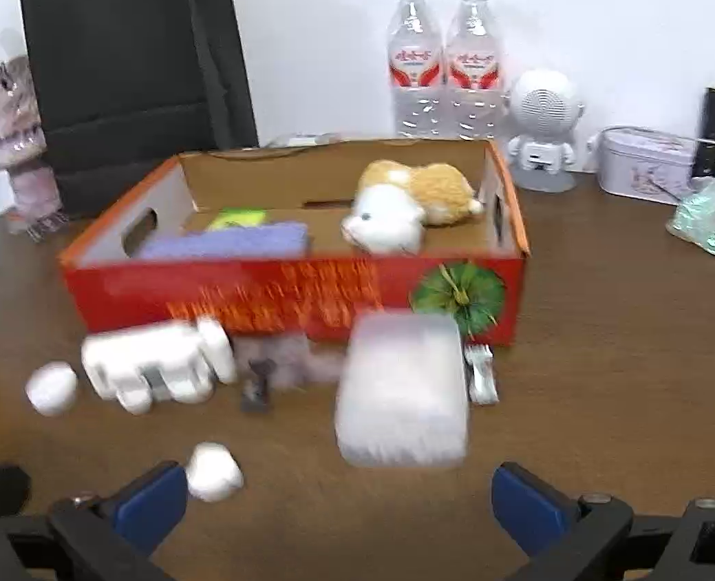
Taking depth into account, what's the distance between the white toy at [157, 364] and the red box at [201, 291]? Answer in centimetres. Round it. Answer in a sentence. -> The distance separating the white toy at [157, 364] and the red box at [201, 291] is roughly 6 cm.
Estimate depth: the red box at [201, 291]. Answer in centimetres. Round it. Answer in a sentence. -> The z-distance from the camera to the red box at [201, 291] is 33 cm.
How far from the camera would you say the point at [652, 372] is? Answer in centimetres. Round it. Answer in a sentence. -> In camera coordinates, the point at [652, 372] has a depth of 29 cm.
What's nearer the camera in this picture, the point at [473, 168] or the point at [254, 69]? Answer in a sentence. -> Looking at the point at [473, 168] and the point at [254, 69], the camera sits closer to the point at [473, 168].
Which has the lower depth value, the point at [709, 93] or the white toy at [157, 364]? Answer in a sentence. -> The point at [709, 93] and the white toy at [157, 364] differ in depth, and the closer of them is the white toy at [157, 364].
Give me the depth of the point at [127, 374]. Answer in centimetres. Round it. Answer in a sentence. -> The point at [127, 374] is at a depth of 29 cm.
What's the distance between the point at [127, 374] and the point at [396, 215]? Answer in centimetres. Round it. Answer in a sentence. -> Going straight from the point at [127, 374] to the point at [396, 215] covers 23 cm.
